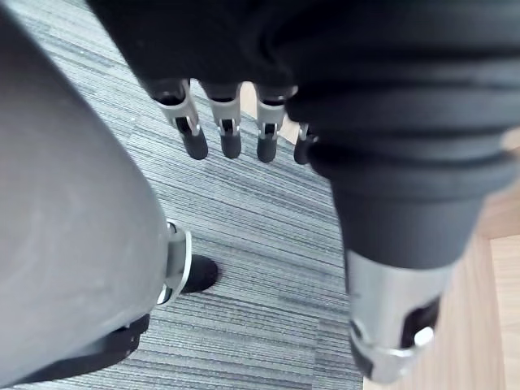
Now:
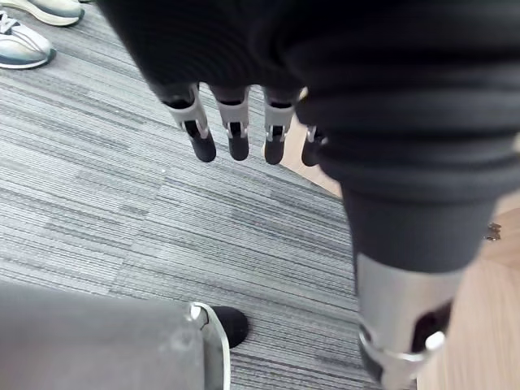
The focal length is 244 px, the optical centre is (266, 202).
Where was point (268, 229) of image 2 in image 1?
[241, 184]
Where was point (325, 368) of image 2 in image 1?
[286, 306]
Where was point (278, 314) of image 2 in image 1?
[246, 260]
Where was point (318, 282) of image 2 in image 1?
[285, 234]
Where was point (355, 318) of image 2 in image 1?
[317, 265]
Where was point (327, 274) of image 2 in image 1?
[295, 227]
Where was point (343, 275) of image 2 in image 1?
[309, 229]
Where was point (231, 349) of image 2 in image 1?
[202, 289]
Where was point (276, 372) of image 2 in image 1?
[242, 309]
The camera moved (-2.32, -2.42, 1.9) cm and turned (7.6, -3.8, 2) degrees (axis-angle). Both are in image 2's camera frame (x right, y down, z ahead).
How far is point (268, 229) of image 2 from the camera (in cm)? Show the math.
Match in image 1: (241, 184)
Lens distortion: small
With the camera's turn undone = (241, 184) rotated by (-7.6, 3.8, -2) degrees = (257, 217)
Disparity in y = 217 - 229 = -12 px
Pixels from centre = 217 - 202 = 15 px
Depth = (focal length · move down - pixels from centre · move ahead) / disparity = (244 · (-2.42) - 15 · 1.9) / (-12) = (-590.48 - 28.5) / (-12) = -618.98 / (-12) = 51.6 cm
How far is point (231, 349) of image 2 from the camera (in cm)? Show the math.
Match in image 1: (202, 289)
Lens distortion: small
With the camera's turn undone = (202, 289) rotated by (-7.6, 3.8, -2) degrees = (220, 328)
Disparity in y = 328 - 349 = -21 px
Pixels from centre = 328 - 202 = 126 px
Depth = (focal length · move down - pixels from centre · move ahead) / disparity = (244 · (-2.42) - 126 · 1.9) / (-21) = (-590.48 - 239.4) / (-21) = -829.88 / (-21) = 39.5 cm
